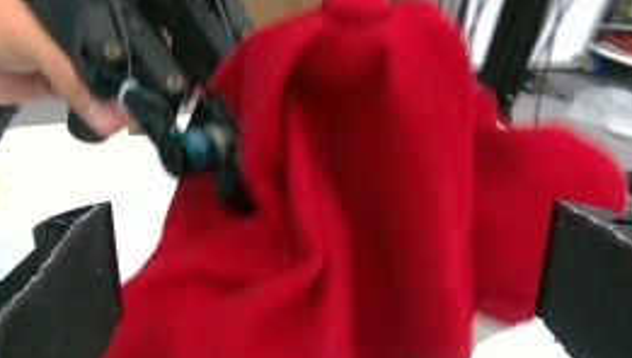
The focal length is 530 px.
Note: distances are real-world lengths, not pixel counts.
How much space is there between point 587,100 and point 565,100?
112mm

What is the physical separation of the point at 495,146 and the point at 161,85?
10.8cm

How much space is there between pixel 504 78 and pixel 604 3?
4.670ft

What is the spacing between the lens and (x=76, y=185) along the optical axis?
46.8 centimetres

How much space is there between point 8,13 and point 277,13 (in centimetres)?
185.8

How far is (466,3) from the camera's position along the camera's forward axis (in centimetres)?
135.5

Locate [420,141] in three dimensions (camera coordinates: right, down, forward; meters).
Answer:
(0.026, -0.009, 0.138)

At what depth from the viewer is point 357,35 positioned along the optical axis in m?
0.136

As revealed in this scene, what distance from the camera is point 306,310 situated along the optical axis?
0.144m

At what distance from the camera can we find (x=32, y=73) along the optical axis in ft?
0.765

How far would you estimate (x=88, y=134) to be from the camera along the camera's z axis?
262mm

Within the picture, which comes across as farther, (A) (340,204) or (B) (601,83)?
(B) (601,83)

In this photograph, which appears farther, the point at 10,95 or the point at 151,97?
the point at 10,95

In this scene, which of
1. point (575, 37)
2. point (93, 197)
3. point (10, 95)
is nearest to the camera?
point (10, 95)

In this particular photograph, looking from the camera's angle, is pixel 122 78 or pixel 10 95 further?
pixel 10 95

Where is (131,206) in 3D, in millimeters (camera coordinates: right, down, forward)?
(-162, 25, 451)

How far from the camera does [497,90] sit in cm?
150.0

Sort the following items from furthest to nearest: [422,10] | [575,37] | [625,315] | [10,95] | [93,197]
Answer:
1. [575,37]
2. [93,197]
3. [10,95]
4. [422,10]
5. [625,315]

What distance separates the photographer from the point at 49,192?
1.492ft

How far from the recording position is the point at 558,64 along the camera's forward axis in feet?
8.782

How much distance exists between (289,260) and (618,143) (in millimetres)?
2432

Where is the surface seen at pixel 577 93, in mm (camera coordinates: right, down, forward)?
(1236, -404, 2629)

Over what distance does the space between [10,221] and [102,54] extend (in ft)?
1.038
